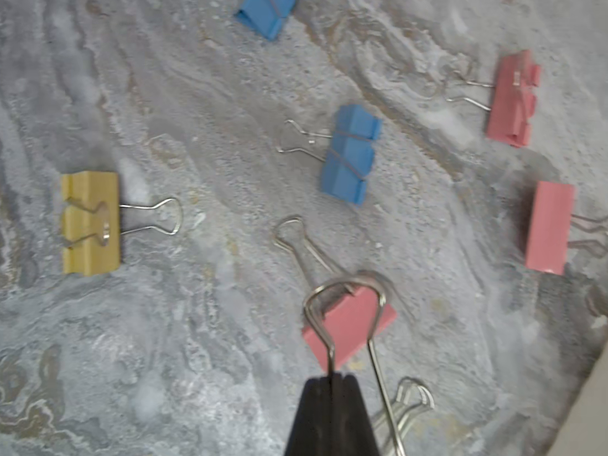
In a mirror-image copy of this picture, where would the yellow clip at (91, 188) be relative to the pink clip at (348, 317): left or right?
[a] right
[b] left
[a] right
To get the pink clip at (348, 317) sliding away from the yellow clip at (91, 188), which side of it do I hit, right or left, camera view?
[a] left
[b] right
[a] left
